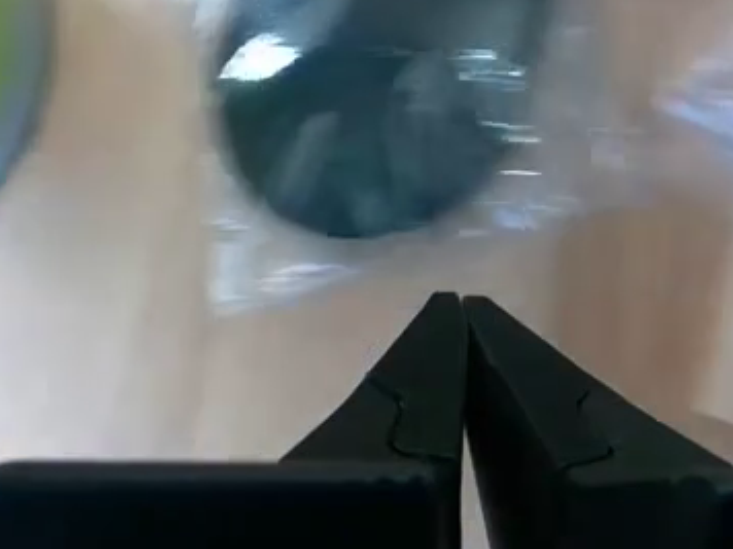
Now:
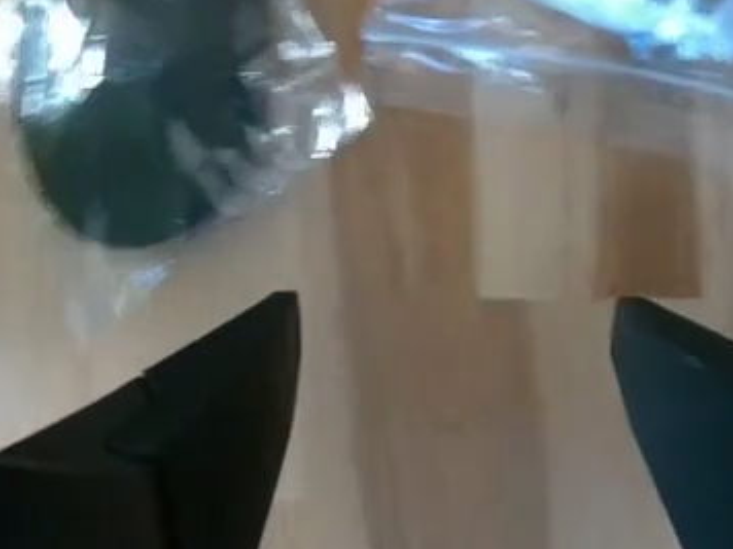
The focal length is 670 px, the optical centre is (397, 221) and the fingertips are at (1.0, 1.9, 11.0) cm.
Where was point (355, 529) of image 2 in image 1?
out of view
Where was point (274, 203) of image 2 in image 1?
[498, 237]
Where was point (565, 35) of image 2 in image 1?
out of view
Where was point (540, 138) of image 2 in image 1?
out of view
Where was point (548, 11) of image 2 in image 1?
out of view
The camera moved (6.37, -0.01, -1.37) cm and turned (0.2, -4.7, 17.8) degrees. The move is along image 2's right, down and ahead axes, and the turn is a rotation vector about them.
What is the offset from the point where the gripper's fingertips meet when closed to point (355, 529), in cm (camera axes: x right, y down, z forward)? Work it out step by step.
Same point in image 1: out of view, so can't triangulate
Depth by eye ≈ 15.1 cm
Right of the camera = (x - centre x) · depth / focal length = (355 - 397) · 15.1 / 670 = -0.9 cm
Down from the camera = (y - centre y) · depth / focal length = (529 - 221) · 15.1 / 670 = 6.9 cm
Offset = (right, down, depth) - fingertips = (-0.9, 6.9, 15.1) - (1.0, 1.9, 11.0) = (-1.9, 5.0, 4.1) cm
Between the fingers? no
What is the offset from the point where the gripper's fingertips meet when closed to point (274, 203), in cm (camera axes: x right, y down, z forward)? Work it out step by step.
Same point in image 1: (498, 237)
Lens distortion: small
Corrected for the turn = (498, 237) rotated by (-0.2, 4.7, -17.8) degrees = (555, 199)
Parallax in x = 555 - 274 = 281 px
Pixels from centre = 555 - 397 = 158 px
Depth = (focal length · move right - pixels from centre · move ahead) / parallax = (670 · 6.37 - 158 · (-1.37)) / 281 = (4267.9 - (-216.46)) / 281 = 4484.36 / 281 = 16.0 cm
Right of the camera = (x - centre x) · depth / focal length = (274 - 397) · 16.0 / 670 = -2.9 cm
Down from the camera = (y - centre y) · depth / focal length = (203 - 221) · 16.0 / 670 = -0.4 cm
Offset = (right, down, depth) - fingertips = (-2.9, -0.4, 16.0) - (1.0, 1.9, 11.0) = (-3.9, -2.3, 5.0) cm
Between the fingers? no
